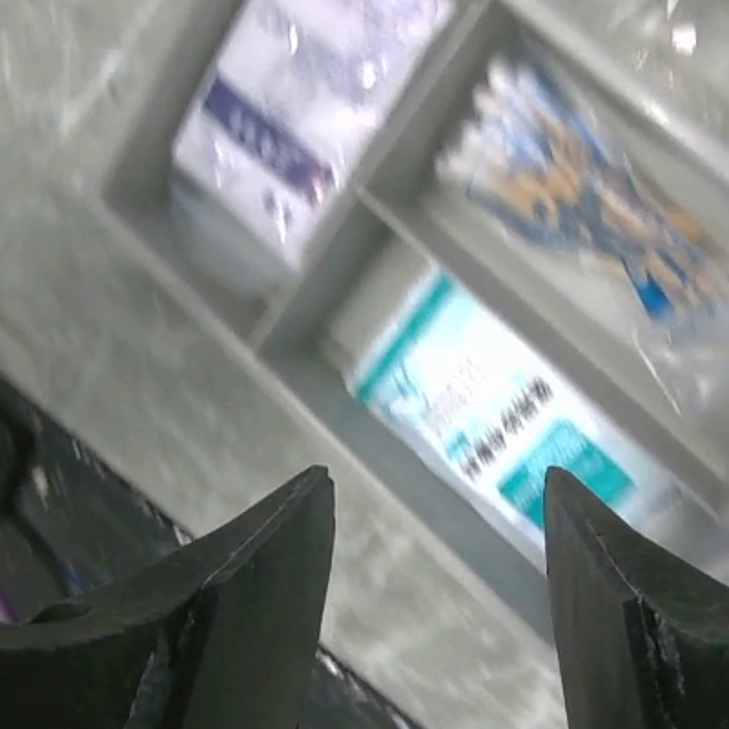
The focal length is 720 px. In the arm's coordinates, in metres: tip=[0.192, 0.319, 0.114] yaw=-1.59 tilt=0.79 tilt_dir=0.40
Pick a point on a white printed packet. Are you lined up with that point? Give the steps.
White printed packet: pixel (328, 39)
Where the gripper would land if lowered straight down: (554, 410)
Gap right in the picture ≈ -0.067 m
Gap up in the picture ≈ 0.114 m
Picture right, in the arm's axes = (cos(yaw), sin(yaw)) = (cos(-1.59), sin(-1.59)) = (-0.019, -1.000)
Picture up, in the arm's axes = (-sin(yaw), cos(yaw)) = (1.000, -0.019)
Move = gap right * picture right + gap up * picture up = -0.067 * (-0.019, -1.000) + 0.114 * (1.000, -0.019) = (0.115, 0.065) m
New position = tip + move = (0.192, 0.319) + (0.115, 0.065) = (0.307, 0.384) m
Length of the move = sqrt(0.115^2 + 0.065^2) = 0.132 m
Lined up (within 0.02 m)? 0.132 >= 0.02, so no
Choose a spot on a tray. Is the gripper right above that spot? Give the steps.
Tray: pixel (394, 206)
Where the gripper would land if lowered straight down: (554, 410)
Gap right in the picture ≈ -0.050 m
Gap up in the picture ≈ 0.064 m
Picture right, in the arm's axes = (cos(yaw), sin(yaw)) = (cos(-1.59), sin(-1.59)) = (-0.019, -1.000)
Picture up, in the arm's axes = (-sin(yaw), cos(yaw)) = (1.000, -0.019)
Move = gap right * picture right + gap up * picture up = -0.050 * (-0.019, -1.000) + 0.064 * (1.000, -0.019) = (0.065, 0.049) m
New position = tip + move = (0.192, 0.319) + (0.065, 0.049) = (0.257, 0.368) m
Length of the move = sqrt(0.065^2 + 0.049^2) = 0.081 m
Lined up (within 0.02 m)? 0.081 >= 0.02, so no
